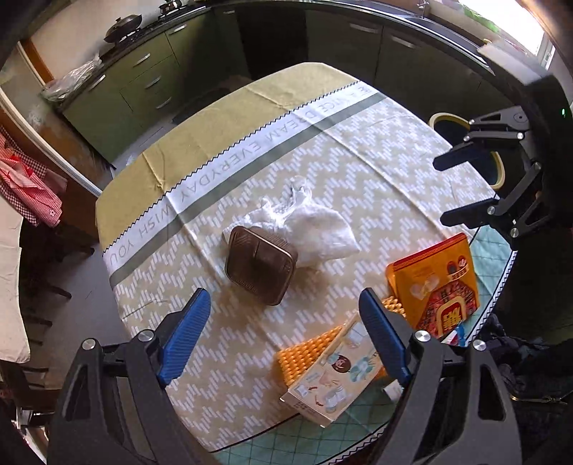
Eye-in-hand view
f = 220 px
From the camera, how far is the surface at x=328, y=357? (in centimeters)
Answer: 17.4 cm
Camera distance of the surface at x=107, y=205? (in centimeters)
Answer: 31.3 cm
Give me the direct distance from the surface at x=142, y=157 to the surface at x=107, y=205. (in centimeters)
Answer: 11.4 cm
